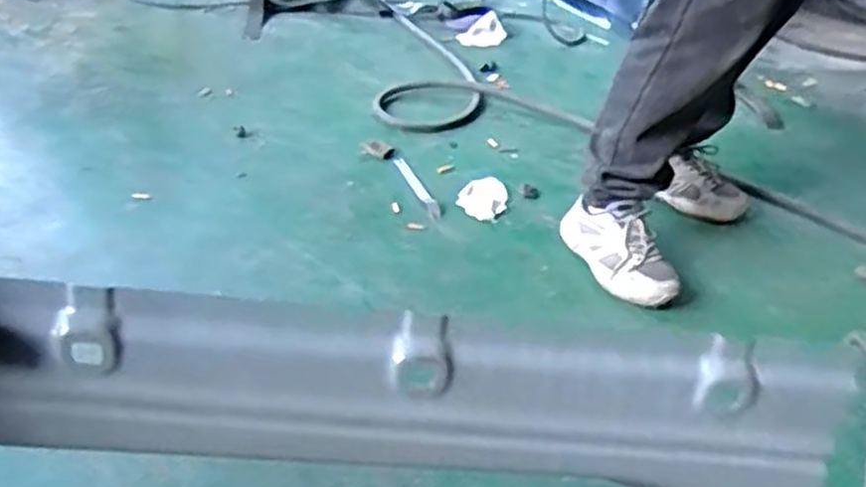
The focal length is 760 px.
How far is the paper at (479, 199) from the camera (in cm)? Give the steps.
Edges: (456, 199), (509, 199)
Actual span ≈ 10.6 cm
Span in pixels = 509 - 456 = 53 px
Depth = focal length * actual span / span in pixels = 760 * 10.6 / 53 = 152.0 cm
